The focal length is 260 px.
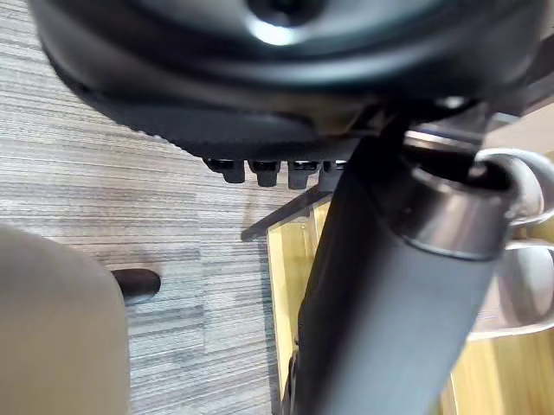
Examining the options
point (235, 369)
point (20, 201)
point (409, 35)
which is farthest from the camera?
point (235, 369)

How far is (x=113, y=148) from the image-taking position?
52.0 cm

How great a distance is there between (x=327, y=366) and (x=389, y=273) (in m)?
0.027

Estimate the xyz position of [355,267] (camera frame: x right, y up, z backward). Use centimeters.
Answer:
(1.3, -0.9, -5.0)

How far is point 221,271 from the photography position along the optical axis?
574 mm

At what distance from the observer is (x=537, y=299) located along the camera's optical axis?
28.9 centimetres

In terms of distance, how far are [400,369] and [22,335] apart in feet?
0.655

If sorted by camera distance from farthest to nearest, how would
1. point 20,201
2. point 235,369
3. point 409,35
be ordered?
point 235,369, point 20,201, point 409,35

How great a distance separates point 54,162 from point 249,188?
1.236 feet

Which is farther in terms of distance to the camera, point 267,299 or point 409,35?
point 267,299

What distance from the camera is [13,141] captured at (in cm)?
45.1

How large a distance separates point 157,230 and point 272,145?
0.536 meters

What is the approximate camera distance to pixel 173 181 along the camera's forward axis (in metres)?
0.559

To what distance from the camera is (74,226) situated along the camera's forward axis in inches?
18.47

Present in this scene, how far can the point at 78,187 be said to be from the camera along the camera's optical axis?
0.482m

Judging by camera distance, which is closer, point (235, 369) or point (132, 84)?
point (132, 84)

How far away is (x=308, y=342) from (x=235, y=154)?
0.175 ft

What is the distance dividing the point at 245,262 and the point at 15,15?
0.685 meters

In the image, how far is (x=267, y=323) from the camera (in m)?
0.602

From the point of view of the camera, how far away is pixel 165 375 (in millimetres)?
490

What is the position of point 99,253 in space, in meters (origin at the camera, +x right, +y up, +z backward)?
(-0.347, -0.062, -0.478)

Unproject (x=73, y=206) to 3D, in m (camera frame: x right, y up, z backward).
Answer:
(-0.393, 0.026, -0.473)

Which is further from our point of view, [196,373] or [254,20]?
[196,373]
